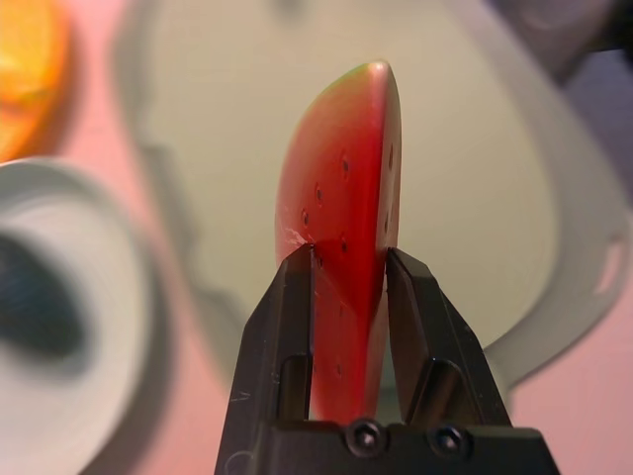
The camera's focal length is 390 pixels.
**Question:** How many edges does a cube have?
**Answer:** A cube has 12 edges.

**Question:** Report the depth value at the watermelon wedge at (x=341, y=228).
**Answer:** 0.115m

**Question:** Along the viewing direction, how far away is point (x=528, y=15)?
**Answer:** 0.191m

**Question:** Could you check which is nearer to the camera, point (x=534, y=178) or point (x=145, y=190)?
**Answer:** point (x=534, y=178)

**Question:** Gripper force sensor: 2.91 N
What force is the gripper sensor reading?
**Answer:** The gripper force sensor reads 2.91 N.

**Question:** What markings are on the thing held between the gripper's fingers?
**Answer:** It has small dark seed-like spots on a red surface.

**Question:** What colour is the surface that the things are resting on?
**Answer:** Pink

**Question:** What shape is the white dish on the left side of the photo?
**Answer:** The white dish looks round.

